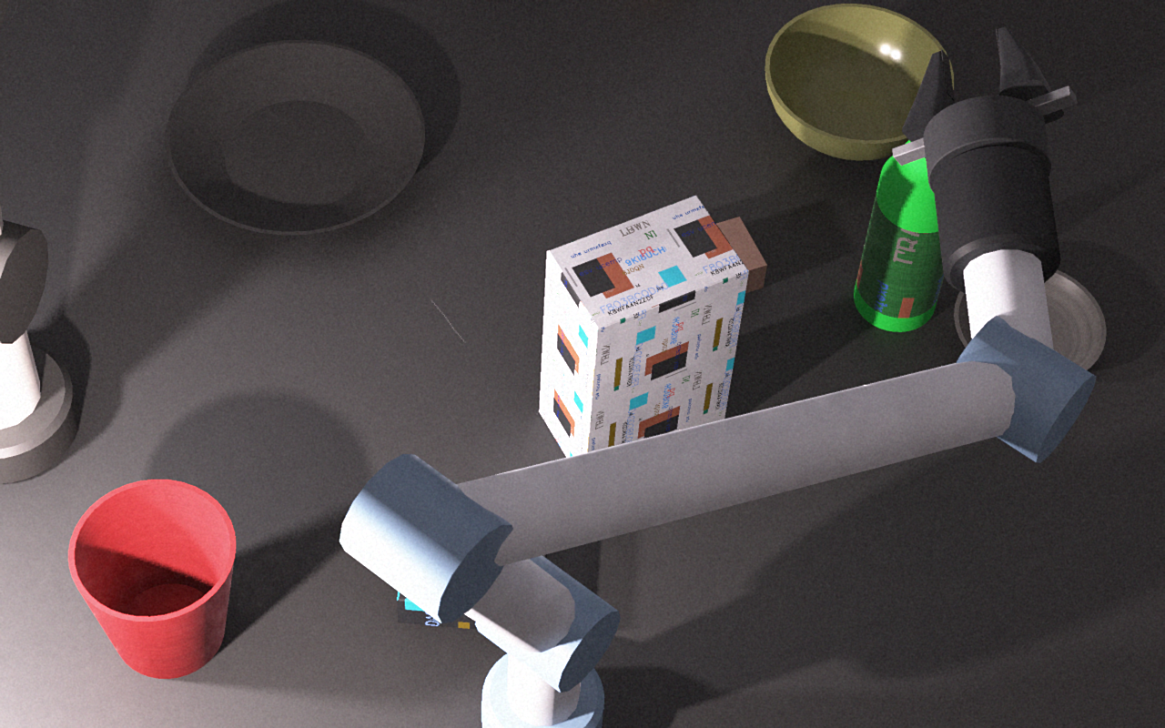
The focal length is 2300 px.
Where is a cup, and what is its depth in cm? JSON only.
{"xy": [157, 573], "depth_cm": 134.2}
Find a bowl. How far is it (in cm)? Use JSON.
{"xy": [848, 77], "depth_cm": 160.5}
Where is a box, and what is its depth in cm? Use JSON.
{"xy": [640, 328], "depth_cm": 129.5}
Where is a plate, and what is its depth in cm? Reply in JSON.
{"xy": [295, 137], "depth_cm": 155.5}
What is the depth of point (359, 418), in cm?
142.9
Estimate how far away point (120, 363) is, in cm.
144.6
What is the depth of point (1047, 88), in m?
1.210
